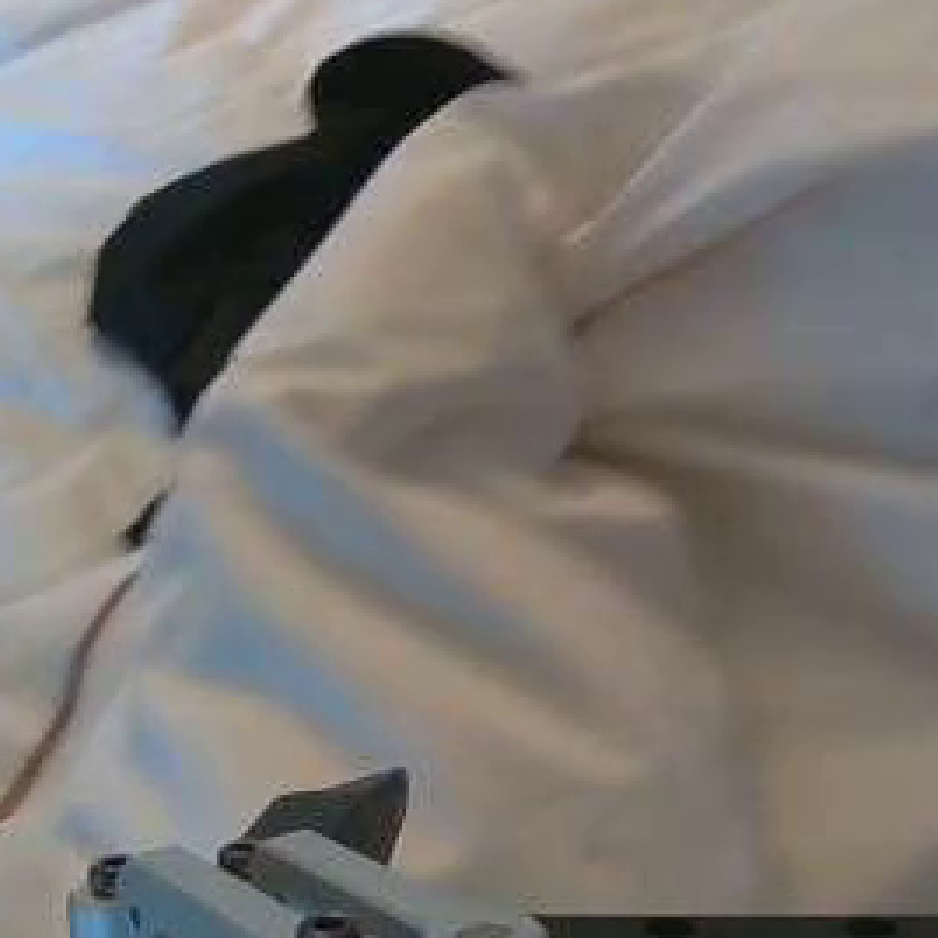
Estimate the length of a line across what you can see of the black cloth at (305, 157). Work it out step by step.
Physical size ≈ 23.0 cm
Edge pixels: (122, 352), (420, 37)
Apparent size = √((420 − 122)² + (352 − 37)²) = 434 px
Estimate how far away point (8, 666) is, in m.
0.389
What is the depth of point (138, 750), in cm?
29.3
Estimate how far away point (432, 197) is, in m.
0.389
